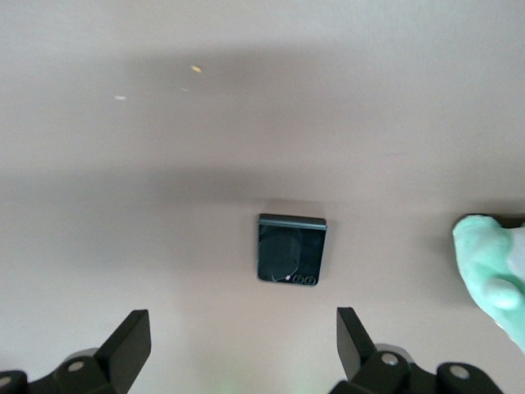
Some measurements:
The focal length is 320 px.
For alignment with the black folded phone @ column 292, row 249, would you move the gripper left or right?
To grasp the black folded phone @ column 292, row 249, the jaws have to slide right.
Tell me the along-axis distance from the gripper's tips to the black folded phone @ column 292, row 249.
Along where the gripper points, the separation between its tips and the black folded phone @ column 292, row 249 is 6.9 in.
